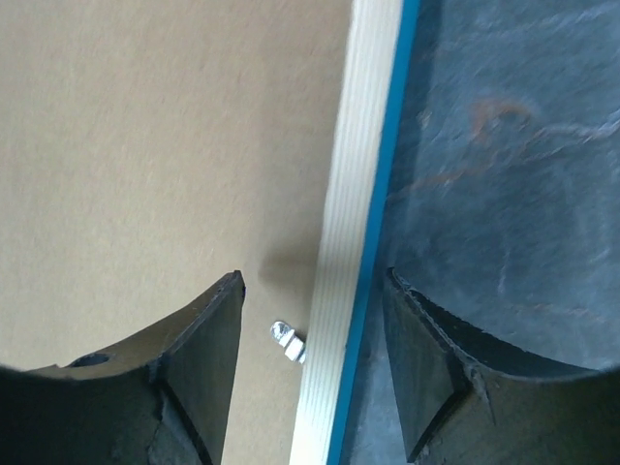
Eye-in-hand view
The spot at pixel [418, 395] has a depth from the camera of 97 mm.
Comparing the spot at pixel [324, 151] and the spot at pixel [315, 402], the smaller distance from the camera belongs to the spot at pixel [324, 151].
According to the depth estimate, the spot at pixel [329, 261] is 153 mm from the camera.
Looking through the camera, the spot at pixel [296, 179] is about 150 mm away.
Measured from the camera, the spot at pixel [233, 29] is 149 mm away.
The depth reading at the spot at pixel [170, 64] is 161 mm.
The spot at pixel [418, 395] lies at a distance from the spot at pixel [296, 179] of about 83 mm.
